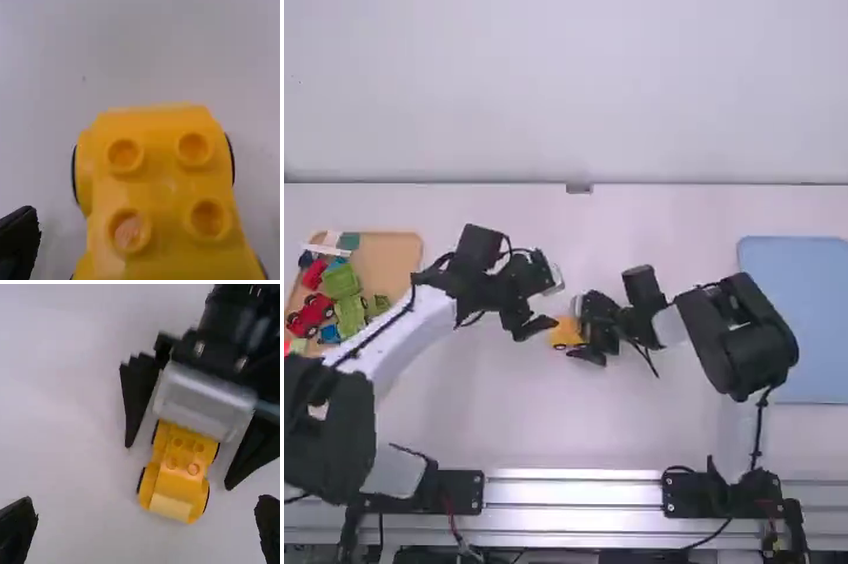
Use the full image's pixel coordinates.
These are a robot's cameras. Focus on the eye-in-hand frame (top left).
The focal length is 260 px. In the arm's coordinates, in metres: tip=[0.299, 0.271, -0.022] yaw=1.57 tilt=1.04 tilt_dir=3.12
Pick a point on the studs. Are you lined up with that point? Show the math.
Studs: at (208, 216)
Where the gripper would land, going straight down: (163, 219)
Error right in the image ≈ 0.009 m
Error up in the image ≈ -0.008 m
Image right, in the arm's axes = (cos(yaw), sin(yaw)) = (cos(1.57), sin(1.57)) = (0.001, 1.000)
Image up, in the arm's axes = (-sin(yaw), cos(yaw)) = (-1.000, 0.001)
Move = error right * image right + error up * image up = 0.009 * (0.001, 1.000) + (-0.008) * (-1.000, 0.001) = (0.008, 0.009) m
Goal = tip + move = (0.299, 0.271) + (0.008, 0.009) = (0.307, 0.280) m
Distance to move = sqrt(0.008^2 + 0.009^2) = 0.012 m
Lined up (within 0.02 m)? 0.012 < 0.02, so yes
